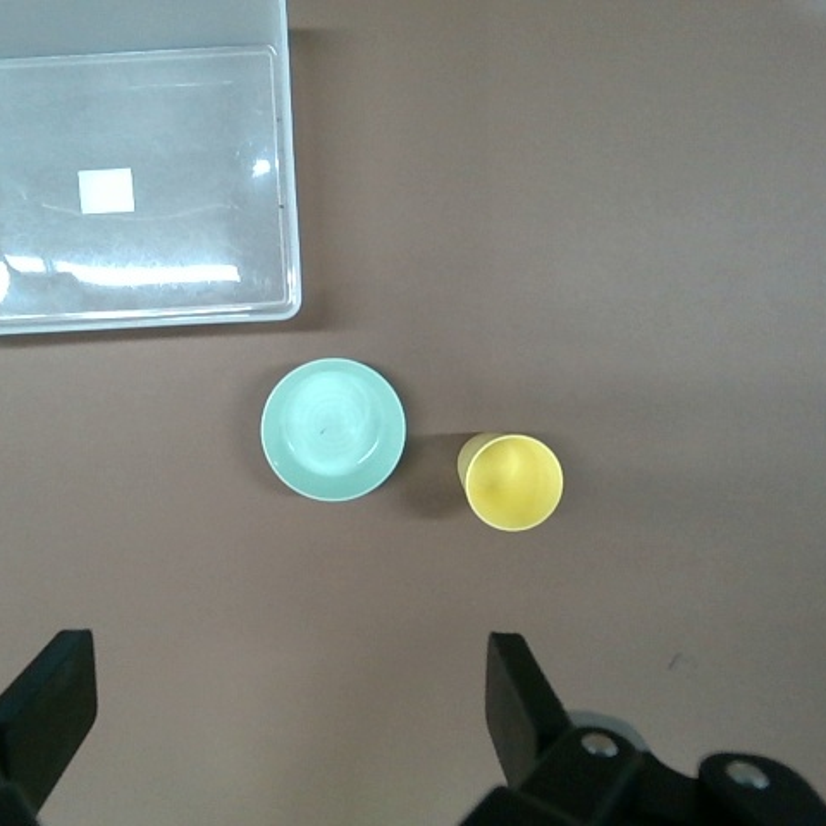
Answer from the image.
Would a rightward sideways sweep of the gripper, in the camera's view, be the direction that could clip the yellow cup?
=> yes
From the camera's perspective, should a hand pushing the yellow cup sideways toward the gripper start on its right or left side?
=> right
